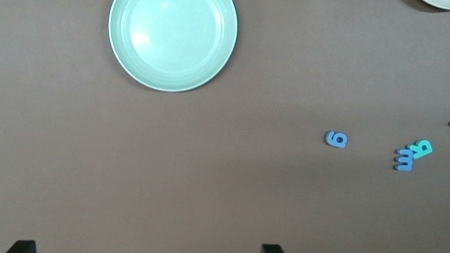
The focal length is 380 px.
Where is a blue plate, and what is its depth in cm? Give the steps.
Position in the image: (173, 20)
Endpoints: (109, 26), (236, 26)
Span in the image = 236 - 109 = 127 px
True span ≈ 19.8 cm
Distance from the camera = focal length × true span / span in the image = 380 × 19.8 / 127 = 59.2 cm
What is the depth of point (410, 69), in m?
0.626
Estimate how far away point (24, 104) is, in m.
0.630
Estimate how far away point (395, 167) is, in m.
0.645
